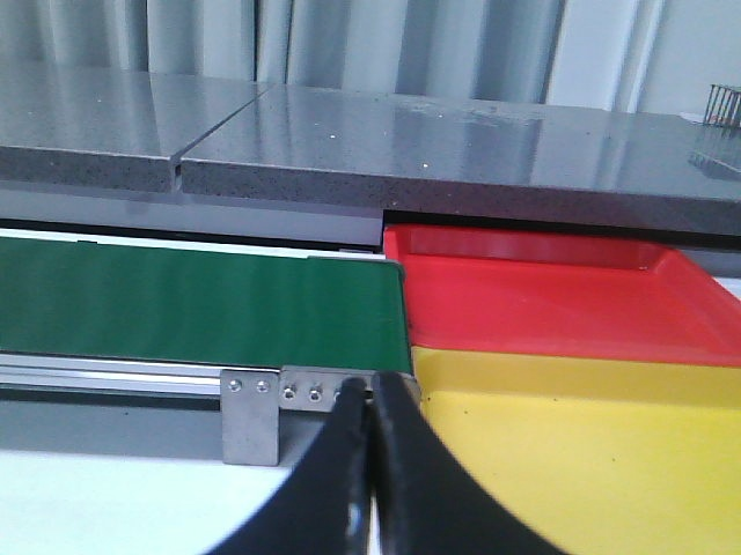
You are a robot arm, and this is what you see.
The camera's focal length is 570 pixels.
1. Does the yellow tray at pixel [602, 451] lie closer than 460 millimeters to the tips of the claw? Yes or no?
yes
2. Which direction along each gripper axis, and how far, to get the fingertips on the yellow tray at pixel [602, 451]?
right: 150 millimeters / down: 176 millimeters / forward: 213 millimeters
